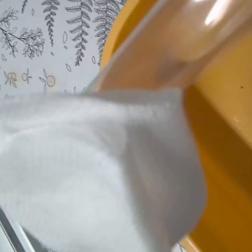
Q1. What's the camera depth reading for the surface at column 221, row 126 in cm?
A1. 19.2 cm

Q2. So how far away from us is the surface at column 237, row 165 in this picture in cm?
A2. 18.9 cm

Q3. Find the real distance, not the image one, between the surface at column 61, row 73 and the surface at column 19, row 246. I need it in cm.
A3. 13.6 cm

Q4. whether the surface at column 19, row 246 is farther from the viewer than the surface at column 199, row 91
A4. yep

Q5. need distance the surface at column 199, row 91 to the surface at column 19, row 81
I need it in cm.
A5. 15.0 cm

